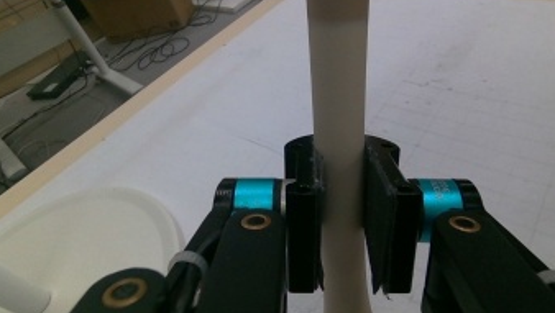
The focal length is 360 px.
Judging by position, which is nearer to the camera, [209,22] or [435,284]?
[435,284]

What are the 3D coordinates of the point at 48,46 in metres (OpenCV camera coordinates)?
(-1.061, -0.513, 1.721)

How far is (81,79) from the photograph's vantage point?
2.064 meters

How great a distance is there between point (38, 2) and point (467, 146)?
81.09 inches

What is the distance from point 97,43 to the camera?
7.829 feet

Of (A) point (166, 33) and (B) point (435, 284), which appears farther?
(A) point (166, 33)

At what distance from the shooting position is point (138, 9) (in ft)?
7.027

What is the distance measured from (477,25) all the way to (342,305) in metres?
0.395

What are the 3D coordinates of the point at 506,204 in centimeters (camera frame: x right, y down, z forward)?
(15.7, 3.3, 23.2)

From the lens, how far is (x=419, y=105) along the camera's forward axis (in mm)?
320

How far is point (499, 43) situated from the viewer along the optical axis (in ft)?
1.154

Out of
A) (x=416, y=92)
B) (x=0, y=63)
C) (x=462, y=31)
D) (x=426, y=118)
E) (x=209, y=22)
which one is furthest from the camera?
(x=209, y=22)

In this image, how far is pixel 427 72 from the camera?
34.8 centimetres

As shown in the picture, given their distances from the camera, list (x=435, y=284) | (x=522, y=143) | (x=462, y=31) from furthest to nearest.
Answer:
(x=462, y=31), (x=522, y=143), (x=435, y=284)

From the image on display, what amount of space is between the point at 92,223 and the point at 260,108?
0.185 meters

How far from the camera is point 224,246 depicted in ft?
0.212

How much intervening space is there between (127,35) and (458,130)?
94.70 inches

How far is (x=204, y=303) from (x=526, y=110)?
32.3 centimetres

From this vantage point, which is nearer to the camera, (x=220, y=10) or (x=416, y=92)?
(x=416, y=92)

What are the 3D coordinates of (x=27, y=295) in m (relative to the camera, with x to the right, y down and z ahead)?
(-0.166, 0.093, 0.251)

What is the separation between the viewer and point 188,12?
226.5 centimetres

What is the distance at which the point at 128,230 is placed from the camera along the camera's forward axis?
292 mm

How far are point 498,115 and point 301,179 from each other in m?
0.276
